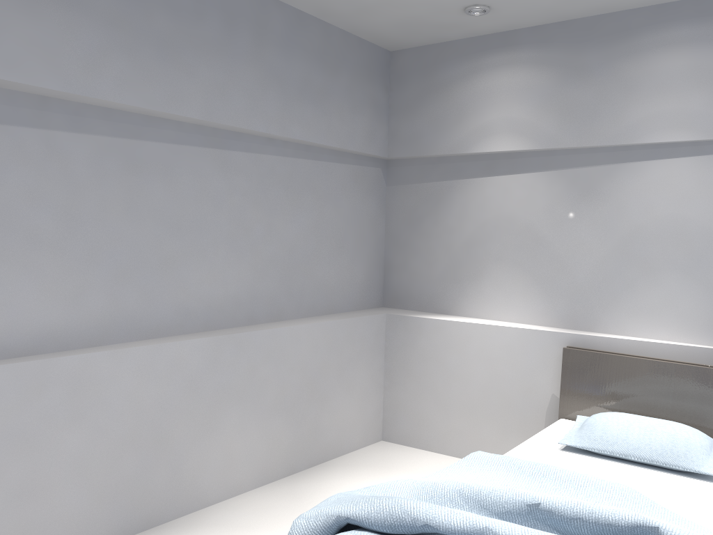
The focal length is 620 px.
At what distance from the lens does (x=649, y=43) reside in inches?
134

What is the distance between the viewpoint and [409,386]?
13.8 feet

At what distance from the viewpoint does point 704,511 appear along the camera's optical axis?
93.7 inches

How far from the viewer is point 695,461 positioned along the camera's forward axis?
107 inches

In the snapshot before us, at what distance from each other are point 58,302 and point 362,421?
2.18 metres

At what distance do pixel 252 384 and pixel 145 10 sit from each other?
6.41ft

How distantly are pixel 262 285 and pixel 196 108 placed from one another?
1102 millimetres

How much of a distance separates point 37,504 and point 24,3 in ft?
6.62

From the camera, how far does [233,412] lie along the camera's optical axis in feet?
10.9

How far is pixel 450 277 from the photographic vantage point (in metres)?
4.29

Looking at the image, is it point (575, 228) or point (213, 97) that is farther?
point (575, 228)

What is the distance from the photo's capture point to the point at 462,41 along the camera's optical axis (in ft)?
13.4

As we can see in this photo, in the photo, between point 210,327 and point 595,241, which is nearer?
point 210,327

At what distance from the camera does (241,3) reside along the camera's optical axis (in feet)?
10.7

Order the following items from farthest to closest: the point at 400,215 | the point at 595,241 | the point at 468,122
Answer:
the point at 400,215, the point at 468,122, the point at 595,241

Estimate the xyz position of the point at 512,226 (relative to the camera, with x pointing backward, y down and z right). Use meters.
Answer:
(-3.99, -0.27, 1.01)

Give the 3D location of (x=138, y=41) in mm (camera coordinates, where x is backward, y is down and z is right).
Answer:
(-2775, -1015, -981)

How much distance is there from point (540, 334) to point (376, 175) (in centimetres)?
163

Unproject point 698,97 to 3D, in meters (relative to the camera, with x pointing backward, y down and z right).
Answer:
(-3.28, -0.90, 1.82)

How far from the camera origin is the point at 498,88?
12.9ft

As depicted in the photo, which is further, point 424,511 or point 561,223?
point 561,223

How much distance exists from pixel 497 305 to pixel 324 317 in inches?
44.9

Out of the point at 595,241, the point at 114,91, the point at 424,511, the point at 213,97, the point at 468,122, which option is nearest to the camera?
the point at 424,511
